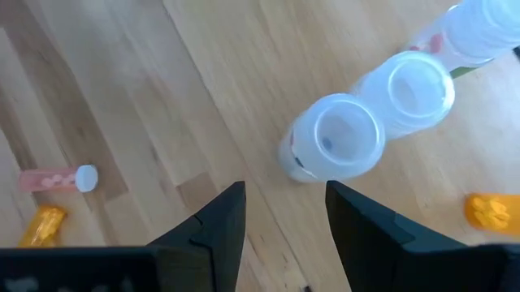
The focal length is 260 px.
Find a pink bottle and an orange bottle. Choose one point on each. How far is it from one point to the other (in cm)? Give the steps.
Pink bottle: at (75, 178), depth ~ 26.5 cm
Orange bottle: at (491, 209), depth ~ 14.8 cm
Offset in the image plane ~ 32.2 cm
Depth offset = 26.5 - 14.8 = 11.7 cm
Total distance = sqrt(offset in the image plane**2 + depth offset**2) = sqrt(32.2**2 + 11.7**2) = 34.3 cm
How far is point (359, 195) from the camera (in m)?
0.090
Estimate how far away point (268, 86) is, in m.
0.158
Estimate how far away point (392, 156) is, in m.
0.157
